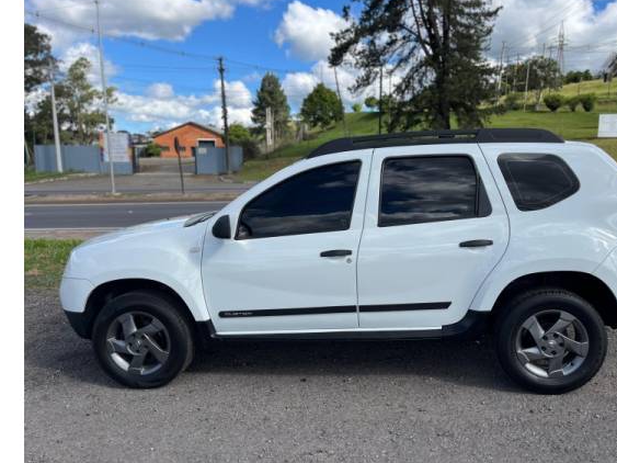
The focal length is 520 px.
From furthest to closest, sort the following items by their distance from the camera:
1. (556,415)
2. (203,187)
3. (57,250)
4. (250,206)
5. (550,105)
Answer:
(550,105)
(203,187)
(57,250)
(250,206)
(556,415)

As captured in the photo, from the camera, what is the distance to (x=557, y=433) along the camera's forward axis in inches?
116

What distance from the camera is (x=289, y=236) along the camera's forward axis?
360 centimetres

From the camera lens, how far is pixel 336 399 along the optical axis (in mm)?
3523

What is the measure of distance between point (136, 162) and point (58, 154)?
230 inches

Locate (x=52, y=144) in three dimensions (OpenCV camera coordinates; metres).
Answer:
(-21.91, -7.47, 46.57)

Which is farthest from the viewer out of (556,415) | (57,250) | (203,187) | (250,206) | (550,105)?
(550,105)

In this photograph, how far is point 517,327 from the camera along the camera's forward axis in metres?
3.39

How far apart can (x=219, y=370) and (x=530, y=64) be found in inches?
3190

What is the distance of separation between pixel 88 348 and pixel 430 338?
3.09m

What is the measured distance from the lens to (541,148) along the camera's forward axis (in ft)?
11.4

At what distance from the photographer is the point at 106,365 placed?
12.9ft

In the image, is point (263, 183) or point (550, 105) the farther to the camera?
point (550, 105)

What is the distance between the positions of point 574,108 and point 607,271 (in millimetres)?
59898

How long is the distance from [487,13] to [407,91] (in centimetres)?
602

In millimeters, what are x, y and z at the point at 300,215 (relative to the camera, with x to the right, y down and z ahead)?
(-52, -111, 3646)

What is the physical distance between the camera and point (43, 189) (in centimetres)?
2987

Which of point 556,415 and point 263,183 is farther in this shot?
point 263,183

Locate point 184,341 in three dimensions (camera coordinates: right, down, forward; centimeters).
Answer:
(-88, 79, 377)

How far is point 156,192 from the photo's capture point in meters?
25.8

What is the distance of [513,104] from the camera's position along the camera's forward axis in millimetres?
34699

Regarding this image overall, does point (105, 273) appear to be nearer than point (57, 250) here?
Yes

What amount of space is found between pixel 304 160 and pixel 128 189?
27099 mm
